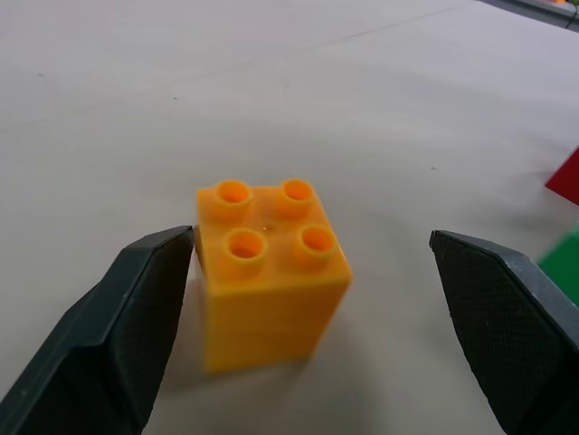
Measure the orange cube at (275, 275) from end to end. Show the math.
Real span: about 5.1 cm
Edge pixels: (270, 186), (280, 363)
Span in the image = sqrt((280 - 270)^2 + (363 - 186)^2) = 177 px
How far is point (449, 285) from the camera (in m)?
0.092
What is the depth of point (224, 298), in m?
0.078
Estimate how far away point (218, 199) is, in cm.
8.6
